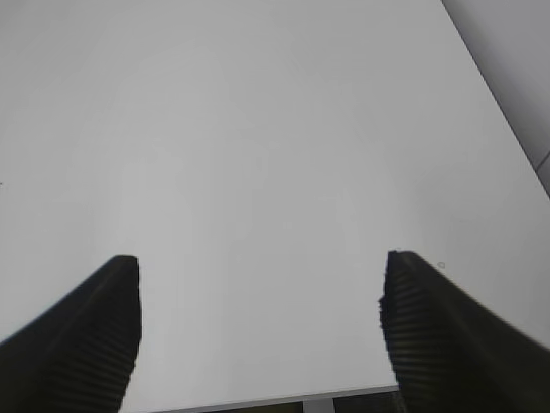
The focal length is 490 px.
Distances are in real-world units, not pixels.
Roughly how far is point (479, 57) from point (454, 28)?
0.045 metres

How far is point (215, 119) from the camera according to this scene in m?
0.467

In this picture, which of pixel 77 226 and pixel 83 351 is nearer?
pixel 83 351

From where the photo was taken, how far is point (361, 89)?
502 mm

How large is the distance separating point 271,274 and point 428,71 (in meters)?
0.293

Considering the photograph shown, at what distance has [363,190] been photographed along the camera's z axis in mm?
431

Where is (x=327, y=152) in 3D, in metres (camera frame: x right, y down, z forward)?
(0.049, -0.050, 0.453)

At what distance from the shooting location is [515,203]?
1.418 feet

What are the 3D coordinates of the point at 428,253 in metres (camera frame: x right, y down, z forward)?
(0.123, 0.037, 0.401)

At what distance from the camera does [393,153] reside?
457mm

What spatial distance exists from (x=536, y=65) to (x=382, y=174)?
0.642 ft

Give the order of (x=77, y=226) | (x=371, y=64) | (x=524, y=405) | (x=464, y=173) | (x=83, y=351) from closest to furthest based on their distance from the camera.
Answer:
1. (x=524, y=405)
2. (x=83, y=351)
3. (x=77, y=226)
4. (x=464, y=173)
5. (x=371, y=64)

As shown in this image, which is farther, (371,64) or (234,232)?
(371,64)

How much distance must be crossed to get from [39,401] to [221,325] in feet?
0.967

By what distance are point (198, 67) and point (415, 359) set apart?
449 millimetres

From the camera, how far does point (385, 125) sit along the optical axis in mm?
476

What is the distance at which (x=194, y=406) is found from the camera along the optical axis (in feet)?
1.079

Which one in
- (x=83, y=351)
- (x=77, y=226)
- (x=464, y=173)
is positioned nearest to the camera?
(x=83, y=351)

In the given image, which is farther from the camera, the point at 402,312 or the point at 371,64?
the point at 371,64

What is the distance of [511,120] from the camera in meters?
0.528

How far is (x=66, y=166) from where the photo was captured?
16.69 inches

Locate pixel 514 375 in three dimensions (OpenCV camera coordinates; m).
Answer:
(0.034, 0.024, 0.072)

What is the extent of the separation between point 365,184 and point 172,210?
16.7 centimetres
